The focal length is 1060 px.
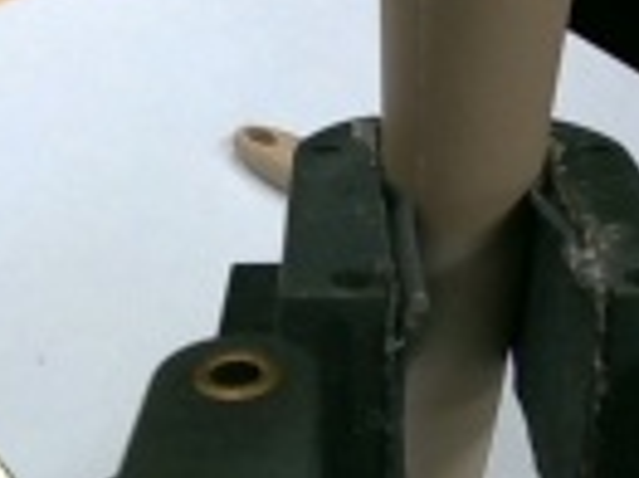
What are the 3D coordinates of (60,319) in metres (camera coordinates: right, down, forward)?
(-0.090, 0.027, 0.376)

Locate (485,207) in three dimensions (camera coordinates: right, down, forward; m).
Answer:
(0.015, -0.003, 0.092)

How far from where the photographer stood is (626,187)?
0.091 meters

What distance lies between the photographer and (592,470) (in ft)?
0.258

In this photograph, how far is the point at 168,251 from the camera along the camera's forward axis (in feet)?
1.324

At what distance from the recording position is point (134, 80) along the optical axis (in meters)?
0.464

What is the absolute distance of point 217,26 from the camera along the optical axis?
0.499 metres

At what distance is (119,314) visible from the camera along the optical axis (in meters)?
0.381

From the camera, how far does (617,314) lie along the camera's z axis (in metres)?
0.074

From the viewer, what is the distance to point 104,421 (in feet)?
1.155

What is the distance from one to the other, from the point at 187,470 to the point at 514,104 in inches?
1.62

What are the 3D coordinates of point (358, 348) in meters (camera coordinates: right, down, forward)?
(0.003, 0.008, 0.076)

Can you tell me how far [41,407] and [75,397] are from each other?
1.1 cm

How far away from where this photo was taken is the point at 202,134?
448 mm
